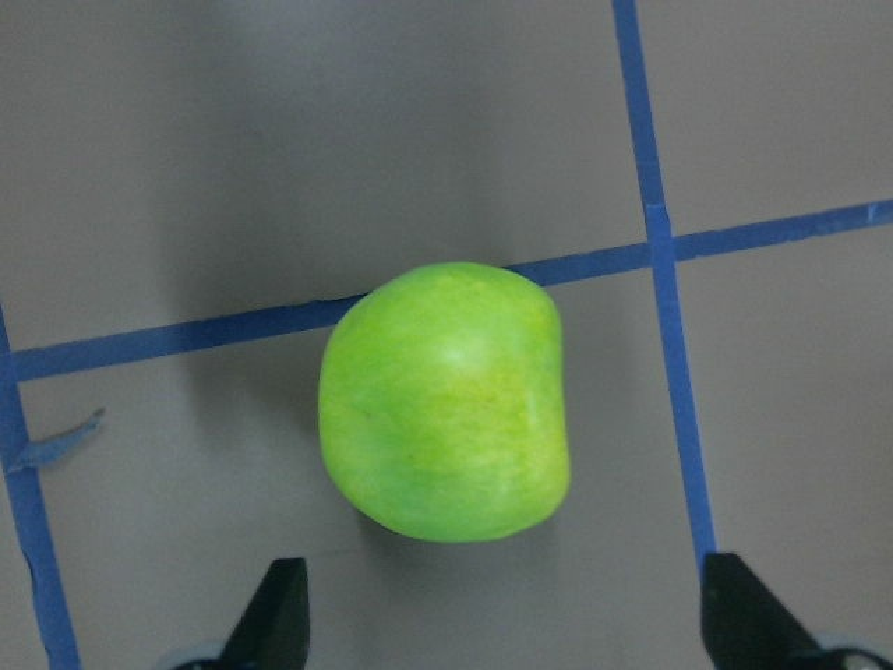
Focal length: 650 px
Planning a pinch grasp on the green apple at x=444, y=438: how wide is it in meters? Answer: roughly 0.066 meters
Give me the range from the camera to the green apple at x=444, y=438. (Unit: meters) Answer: roughly 0.162 meters
